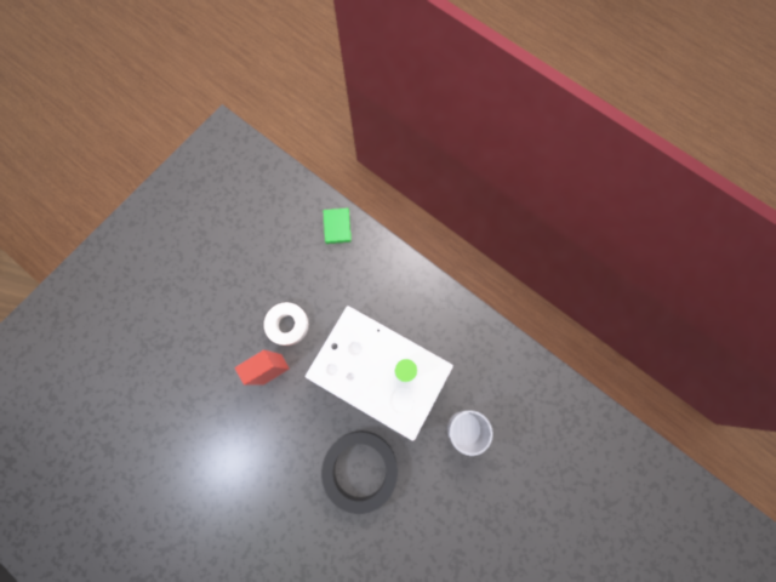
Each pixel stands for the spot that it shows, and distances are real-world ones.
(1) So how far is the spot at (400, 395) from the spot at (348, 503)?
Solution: 7 inches.
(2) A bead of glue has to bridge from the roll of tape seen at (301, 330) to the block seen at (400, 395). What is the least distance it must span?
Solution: 2 inches.
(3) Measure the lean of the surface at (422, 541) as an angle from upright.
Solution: 90°.
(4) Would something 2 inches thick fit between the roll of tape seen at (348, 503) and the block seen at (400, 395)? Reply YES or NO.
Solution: NO.
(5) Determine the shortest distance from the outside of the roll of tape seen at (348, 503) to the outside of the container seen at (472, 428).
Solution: 3 inches.
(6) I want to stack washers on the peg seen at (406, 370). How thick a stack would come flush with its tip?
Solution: 1 inch.
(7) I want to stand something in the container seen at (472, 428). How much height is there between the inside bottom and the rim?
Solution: 2 inches.
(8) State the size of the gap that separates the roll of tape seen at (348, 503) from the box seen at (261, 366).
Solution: 5 inches.
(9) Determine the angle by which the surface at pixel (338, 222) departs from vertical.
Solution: 90°.
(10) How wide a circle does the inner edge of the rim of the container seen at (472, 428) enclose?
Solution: 2 inches.
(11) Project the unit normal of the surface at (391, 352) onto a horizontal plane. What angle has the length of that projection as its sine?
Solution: 0°.
